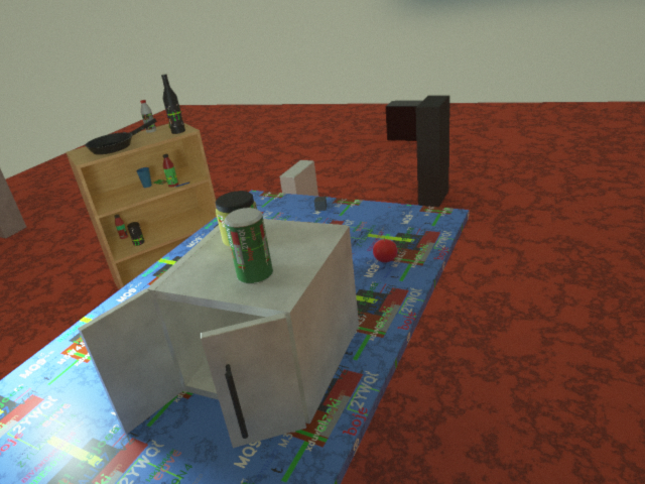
Input: Which is the closer of the two, the point at column 538, row 271 or the can near column 249, row 245?
Output: The can near column 249, row 245 is closer to the camera.
Input: Is the point at column 347, row 394 in front of the point at column 190, row 243, as seen from the camera? True or false?
Output: true
Input: I wonder if the point at column 282, row 398 is further away from the camera than the point at column 205, row 376. True or false?
Output: false
Input: What depth would a depth sensor at the camera report for the point at column 168, row 363?
Output: 97.6 centimetres or so.
Input: Taking depth into account, what's the distance between the point at column 205, row 376 and the can near column 249, row 245?
Output: The distance is about 35.8 centimetres.
